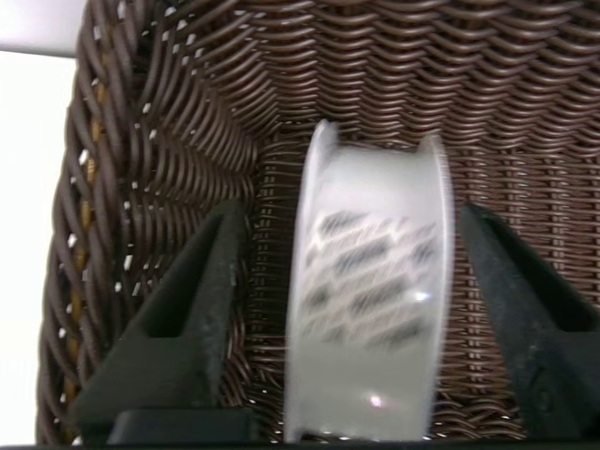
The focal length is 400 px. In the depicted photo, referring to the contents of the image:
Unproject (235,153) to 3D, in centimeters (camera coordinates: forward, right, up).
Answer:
(19.0, -3.0, 3.3)

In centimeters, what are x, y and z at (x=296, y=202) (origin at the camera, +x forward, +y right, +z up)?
(20.8, -0.1, 1.2)

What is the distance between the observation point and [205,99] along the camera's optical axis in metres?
0.154

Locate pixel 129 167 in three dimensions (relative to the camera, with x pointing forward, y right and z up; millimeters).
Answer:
(121, -50, 17)

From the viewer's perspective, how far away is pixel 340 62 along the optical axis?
0.157m

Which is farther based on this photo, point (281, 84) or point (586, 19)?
point (281, 84)

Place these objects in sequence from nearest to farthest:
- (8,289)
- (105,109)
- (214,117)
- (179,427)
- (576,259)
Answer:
(179,427)
(105,109)
(214,117)
(576,259)
(8,289)

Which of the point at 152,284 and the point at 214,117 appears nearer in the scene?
the point at 152,284

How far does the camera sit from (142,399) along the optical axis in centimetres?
6.7

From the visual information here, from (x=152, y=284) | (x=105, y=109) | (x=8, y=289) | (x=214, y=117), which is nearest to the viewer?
(x=105, y=109)

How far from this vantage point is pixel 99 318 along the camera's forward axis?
0.370 ft

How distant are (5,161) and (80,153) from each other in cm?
15.5

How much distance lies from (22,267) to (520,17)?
0.839ft

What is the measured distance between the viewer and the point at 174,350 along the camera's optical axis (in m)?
0.077

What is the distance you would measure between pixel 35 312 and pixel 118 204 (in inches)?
5.70

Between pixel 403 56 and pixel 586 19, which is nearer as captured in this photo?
pixel 586 19

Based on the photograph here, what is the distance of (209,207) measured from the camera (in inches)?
6.83

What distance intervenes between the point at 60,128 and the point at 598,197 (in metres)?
0.291

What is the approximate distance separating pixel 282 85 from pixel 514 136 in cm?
11.3

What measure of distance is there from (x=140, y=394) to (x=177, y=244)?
0.286 ft

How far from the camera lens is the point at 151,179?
133mm

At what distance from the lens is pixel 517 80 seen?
0.497 feet

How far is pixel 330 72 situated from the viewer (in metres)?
0.163
